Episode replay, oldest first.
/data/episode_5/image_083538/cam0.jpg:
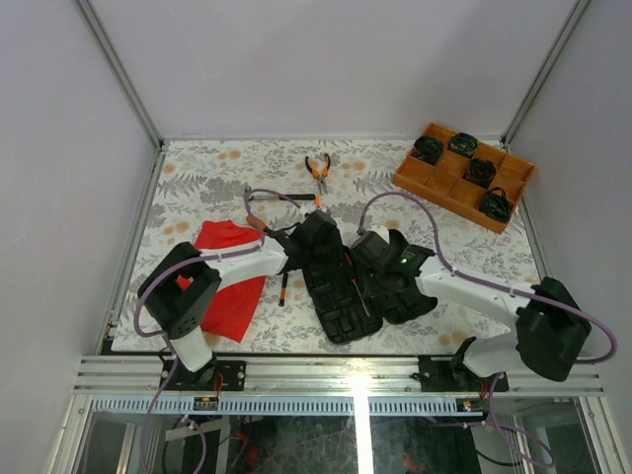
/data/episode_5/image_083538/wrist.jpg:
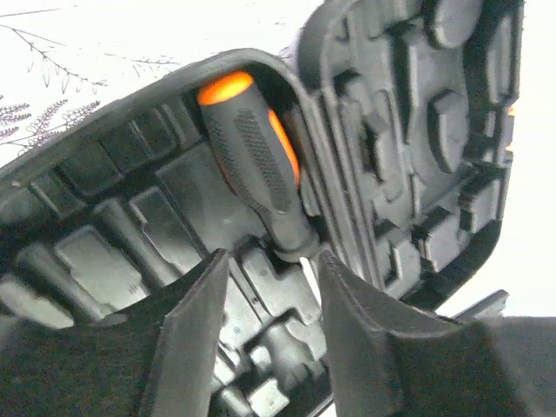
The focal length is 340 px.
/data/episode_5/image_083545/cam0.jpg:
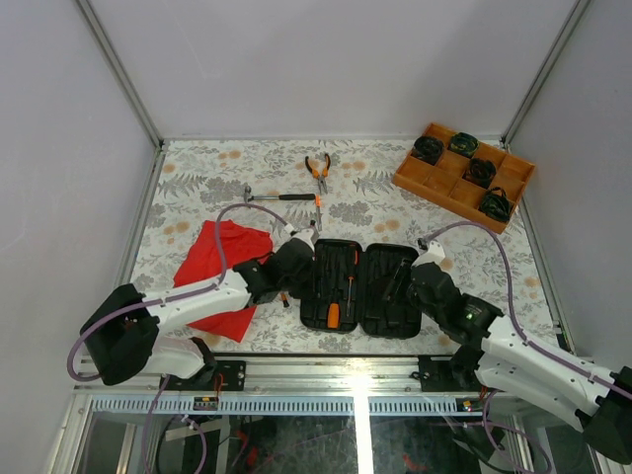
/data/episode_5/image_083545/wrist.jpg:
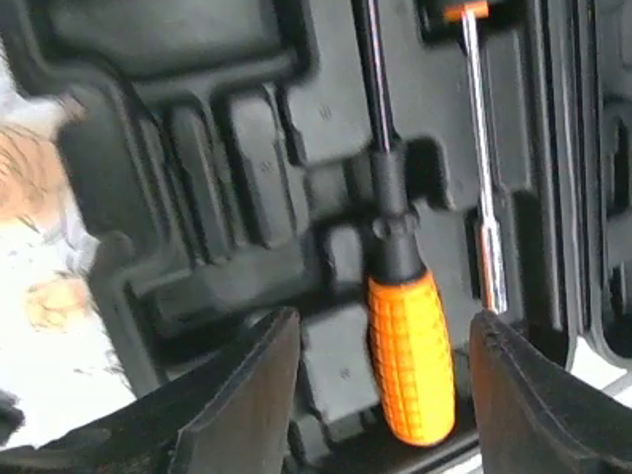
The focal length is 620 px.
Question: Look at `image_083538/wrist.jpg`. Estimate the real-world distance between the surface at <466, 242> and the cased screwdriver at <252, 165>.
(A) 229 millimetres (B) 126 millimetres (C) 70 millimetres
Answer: (A)

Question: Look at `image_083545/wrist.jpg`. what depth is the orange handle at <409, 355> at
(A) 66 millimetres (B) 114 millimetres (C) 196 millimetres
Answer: (C)

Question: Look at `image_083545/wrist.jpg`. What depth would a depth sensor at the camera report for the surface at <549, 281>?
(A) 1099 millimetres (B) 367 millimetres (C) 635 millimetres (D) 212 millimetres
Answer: (D)

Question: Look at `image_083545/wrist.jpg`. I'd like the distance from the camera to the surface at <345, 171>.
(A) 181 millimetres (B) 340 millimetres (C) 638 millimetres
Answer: (A)

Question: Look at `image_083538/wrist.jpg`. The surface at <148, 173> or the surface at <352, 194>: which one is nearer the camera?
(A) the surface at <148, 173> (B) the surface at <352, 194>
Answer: (A)

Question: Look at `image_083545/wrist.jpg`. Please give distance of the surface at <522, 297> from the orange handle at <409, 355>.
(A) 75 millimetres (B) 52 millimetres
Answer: (B)

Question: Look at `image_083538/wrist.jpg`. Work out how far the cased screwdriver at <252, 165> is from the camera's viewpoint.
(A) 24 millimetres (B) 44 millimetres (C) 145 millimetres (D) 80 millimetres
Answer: (C)

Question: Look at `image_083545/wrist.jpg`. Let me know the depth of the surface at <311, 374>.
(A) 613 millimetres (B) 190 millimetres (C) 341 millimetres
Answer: (B)

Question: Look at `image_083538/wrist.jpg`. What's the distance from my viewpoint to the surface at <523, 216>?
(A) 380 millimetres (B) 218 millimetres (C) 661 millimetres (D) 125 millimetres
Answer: (A)

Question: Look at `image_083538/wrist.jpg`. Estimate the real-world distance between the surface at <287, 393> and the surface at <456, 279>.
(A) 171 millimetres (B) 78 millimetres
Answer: (A)

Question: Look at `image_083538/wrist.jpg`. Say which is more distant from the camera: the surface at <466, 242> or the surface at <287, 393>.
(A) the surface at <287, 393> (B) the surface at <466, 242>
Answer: (B)

